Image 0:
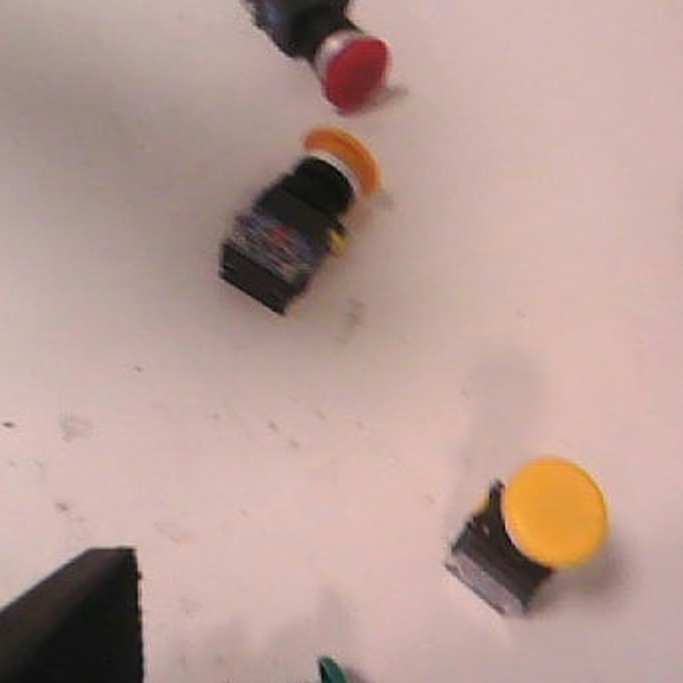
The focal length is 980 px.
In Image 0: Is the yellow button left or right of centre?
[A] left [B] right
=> [B] right
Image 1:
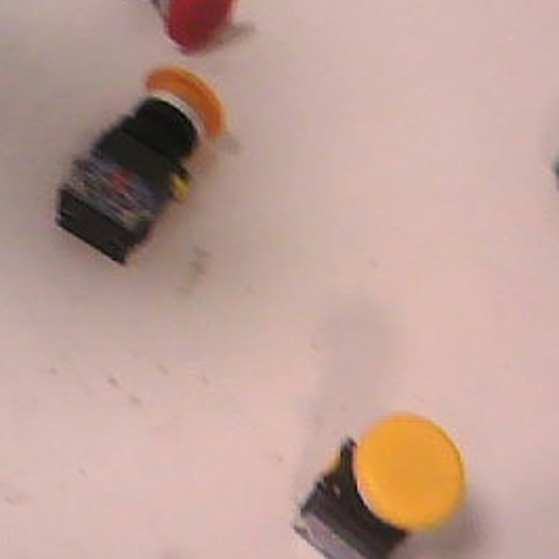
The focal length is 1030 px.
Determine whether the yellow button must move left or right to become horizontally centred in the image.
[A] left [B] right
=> [A] left
